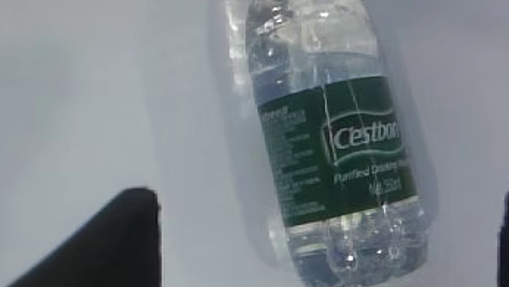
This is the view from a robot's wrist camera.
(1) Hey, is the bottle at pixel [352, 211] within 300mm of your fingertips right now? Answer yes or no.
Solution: yes
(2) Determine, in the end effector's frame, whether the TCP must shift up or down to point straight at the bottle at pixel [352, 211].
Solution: down
